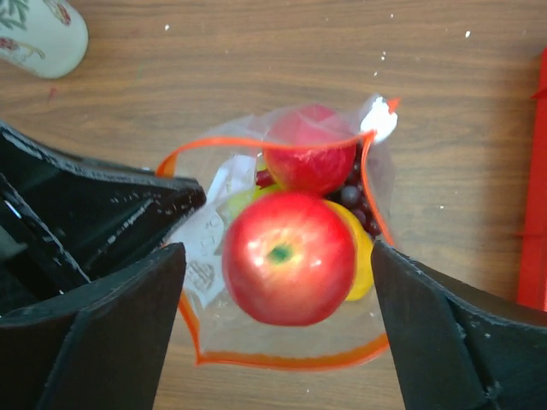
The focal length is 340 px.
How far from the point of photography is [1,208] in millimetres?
106

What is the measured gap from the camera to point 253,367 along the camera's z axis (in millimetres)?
380

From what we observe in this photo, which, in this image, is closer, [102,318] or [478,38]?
[102,318]

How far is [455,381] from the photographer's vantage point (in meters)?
0.079

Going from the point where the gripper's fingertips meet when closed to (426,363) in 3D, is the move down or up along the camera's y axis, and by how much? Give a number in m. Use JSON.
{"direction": "down", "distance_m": 0.026}

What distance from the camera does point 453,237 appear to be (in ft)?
1.180

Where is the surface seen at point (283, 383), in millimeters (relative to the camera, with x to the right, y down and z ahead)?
(3, 196, 377)

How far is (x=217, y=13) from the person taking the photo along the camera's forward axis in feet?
1.361

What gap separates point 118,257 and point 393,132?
0.317 metres

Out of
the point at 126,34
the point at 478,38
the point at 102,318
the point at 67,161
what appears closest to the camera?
the point at 102,318

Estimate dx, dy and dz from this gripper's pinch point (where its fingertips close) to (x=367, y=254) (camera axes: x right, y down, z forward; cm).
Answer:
(6.6, 1.5, 10.2)

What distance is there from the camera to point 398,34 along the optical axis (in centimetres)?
38.1

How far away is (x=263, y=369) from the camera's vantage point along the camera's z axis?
15.02 inches

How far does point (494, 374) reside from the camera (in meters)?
0.065

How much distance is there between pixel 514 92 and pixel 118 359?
434 mm

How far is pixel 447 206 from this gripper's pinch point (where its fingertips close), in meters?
0.281

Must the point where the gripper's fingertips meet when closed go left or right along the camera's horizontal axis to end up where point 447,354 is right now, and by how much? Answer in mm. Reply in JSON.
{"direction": "right", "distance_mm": 43}

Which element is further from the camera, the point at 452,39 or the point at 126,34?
the point at 126,34

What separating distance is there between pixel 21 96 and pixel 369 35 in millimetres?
459

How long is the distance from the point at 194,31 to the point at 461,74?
0.321 meters

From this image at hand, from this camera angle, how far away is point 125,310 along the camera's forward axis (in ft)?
0.302

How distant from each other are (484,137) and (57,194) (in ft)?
1.286

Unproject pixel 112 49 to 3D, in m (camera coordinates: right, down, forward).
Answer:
(-0.219, -0.210, 0.433)

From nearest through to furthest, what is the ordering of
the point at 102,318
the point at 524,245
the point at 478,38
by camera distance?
the point at 102,318
the point at 524,245
the point at 478,38

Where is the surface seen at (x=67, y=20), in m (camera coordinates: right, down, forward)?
(-0.258, -0.230, 0.403)

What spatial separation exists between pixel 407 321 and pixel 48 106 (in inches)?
20.21

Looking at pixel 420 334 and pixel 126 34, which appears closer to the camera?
pixel 420 334
